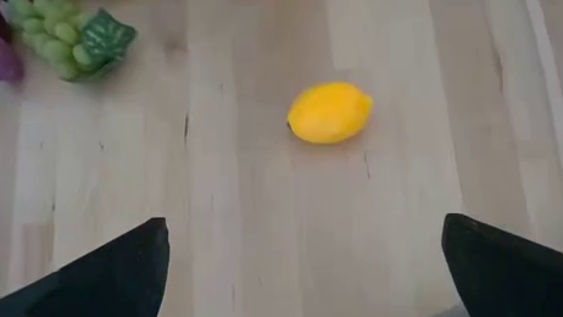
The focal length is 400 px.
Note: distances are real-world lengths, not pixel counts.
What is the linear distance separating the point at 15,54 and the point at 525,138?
0.499 metres

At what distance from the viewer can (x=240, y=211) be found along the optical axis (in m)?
0.351

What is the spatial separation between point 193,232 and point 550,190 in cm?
30.2

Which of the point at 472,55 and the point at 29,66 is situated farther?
the point at 29,66

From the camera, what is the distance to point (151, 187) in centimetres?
36.8

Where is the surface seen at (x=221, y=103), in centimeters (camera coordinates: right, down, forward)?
(-5.8, -5.3, 37.9)

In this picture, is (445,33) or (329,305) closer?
(329,305)

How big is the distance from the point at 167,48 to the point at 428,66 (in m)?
0.254

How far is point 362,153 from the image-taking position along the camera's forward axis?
13.74 inches

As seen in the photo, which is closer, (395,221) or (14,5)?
(395,221)

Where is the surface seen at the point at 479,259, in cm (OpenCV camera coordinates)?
(4.6, 2.3, 9.1)

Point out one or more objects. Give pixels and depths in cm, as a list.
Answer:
- lemon [330,115]: 31.9 cm

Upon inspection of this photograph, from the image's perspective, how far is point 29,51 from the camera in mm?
425

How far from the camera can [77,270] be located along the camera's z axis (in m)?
0.070

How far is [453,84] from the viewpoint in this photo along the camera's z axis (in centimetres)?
35.3

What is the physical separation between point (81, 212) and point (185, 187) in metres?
0.108

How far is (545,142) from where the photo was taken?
0.331 meters

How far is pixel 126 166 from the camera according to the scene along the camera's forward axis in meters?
0.377
